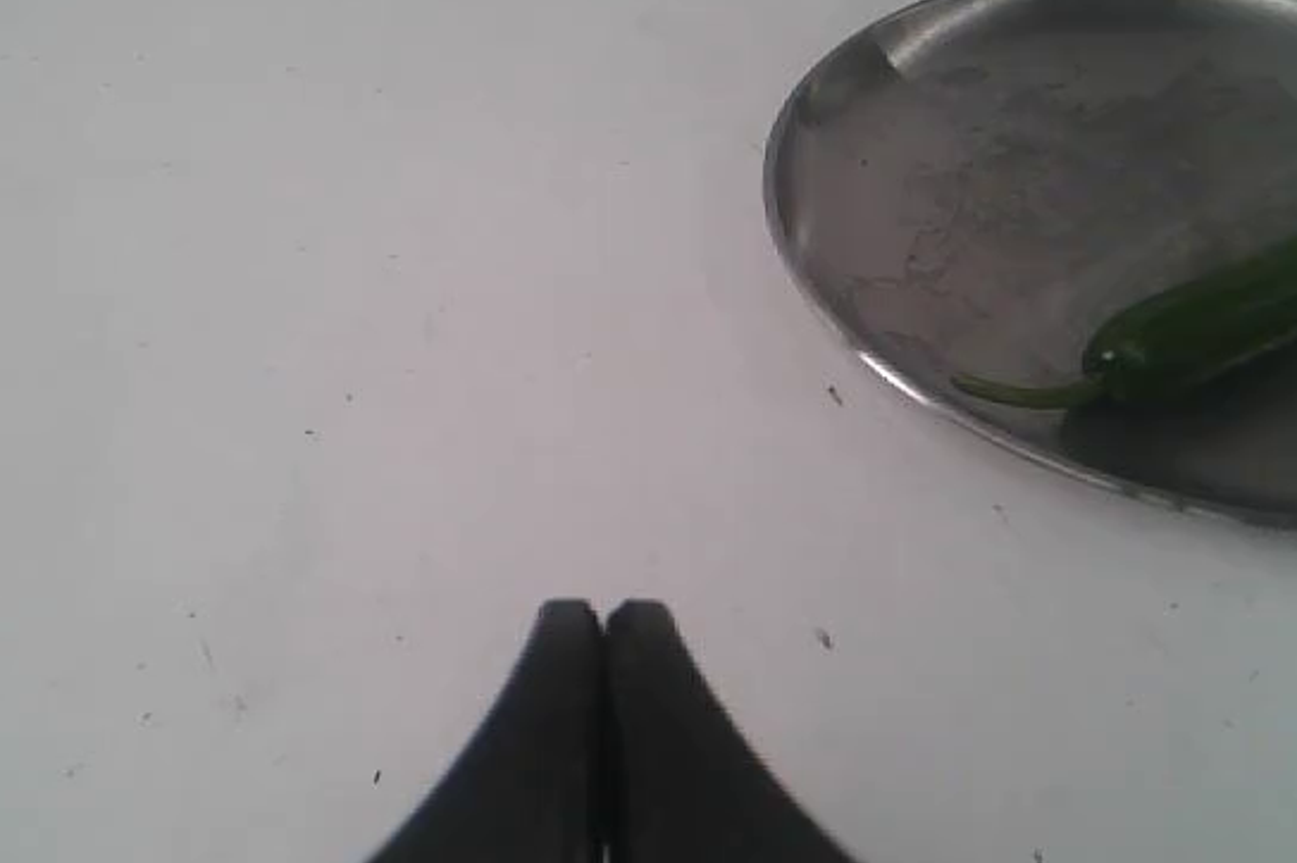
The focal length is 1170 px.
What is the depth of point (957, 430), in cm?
29.4
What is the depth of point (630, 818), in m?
0.079
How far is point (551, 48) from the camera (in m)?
0.449
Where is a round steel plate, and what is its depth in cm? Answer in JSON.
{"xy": [950, 141], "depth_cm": 38.0}
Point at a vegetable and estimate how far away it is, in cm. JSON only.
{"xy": [1221, 320], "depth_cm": 28.8}
